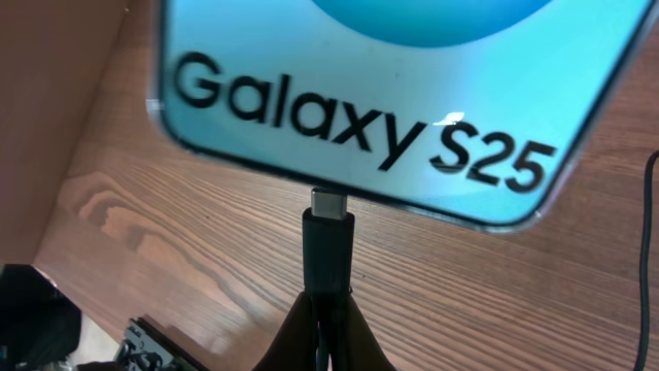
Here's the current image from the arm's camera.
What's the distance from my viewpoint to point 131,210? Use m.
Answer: It's 0.584 m away.
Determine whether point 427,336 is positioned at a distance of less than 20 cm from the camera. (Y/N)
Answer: N
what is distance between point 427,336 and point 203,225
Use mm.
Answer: Straight line: 339 mm.
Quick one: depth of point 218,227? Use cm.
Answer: Looks like 47.8 cm.
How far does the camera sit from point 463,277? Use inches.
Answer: The depth is 12.5 in.
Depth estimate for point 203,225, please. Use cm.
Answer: The depth is 49.3 cm.
